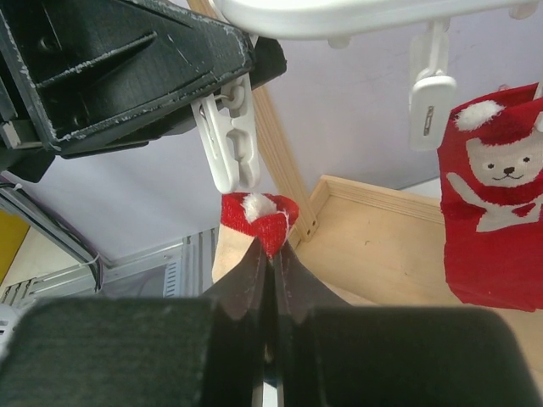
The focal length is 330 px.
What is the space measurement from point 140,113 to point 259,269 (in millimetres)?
72

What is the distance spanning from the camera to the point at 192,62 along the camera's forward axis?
110mm

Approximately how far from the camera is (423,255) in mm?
555

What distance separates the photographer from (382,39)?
19.89 inches

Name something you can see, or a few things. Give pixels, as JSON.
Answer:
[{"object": "small white plastic clip", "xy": [230, 140]}, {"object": "white bear", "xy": [501, 213]}]

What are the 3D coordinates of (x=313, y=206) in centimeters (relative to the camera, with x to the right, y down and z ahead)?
(8.1, -0.3, 65.6)

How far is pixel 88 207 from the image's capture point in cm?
65.2

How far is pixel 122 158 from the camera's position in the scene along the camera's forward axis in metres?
0.584

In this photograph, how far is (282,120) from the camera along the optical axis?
1.901 feet

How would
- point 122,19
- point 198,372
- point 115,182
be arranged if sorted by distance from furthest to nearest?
point 115,182 → point 122,19 → point 198,372

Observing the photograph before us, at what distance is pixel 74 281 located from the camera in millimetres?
769

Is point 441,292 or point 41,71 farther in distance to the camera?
point 441,292

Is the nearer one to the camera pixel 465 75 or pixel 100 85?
pixel 100 85

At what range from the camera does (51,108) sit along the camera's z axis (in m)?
0.123

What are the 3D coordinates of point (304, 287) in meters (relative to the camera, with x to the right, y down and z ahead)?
(0.009, 0.022, 0.089)

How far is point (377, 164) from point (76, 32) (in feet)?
2.080

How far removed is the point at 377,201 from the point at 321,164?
131mm

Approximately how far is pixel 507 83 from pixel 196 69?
70.0 centimetres
